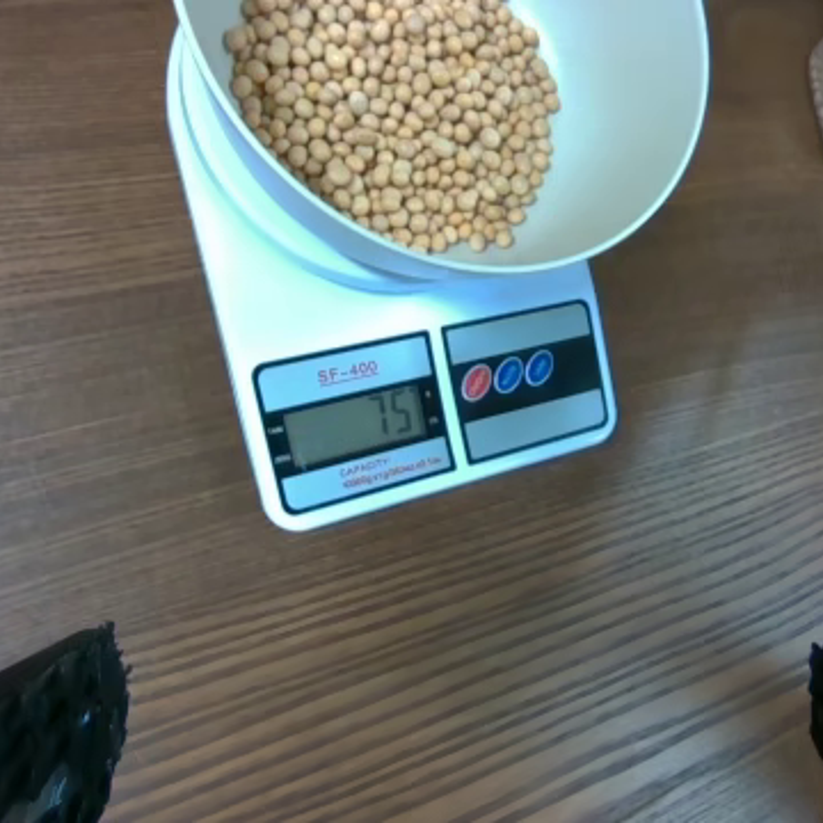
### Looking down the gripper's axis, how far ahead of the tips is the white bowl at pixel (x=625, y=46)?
23.1 cm.

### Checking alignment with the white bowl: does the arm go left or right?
Right.

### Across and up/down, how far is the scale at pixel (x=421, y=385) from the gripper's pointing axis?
2.5 cm left, 4.4 cm down.

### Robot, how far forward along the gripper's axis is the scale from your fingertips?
19.1 cm.

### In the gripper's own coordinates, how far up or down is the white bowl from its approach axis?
7.4 cm up.

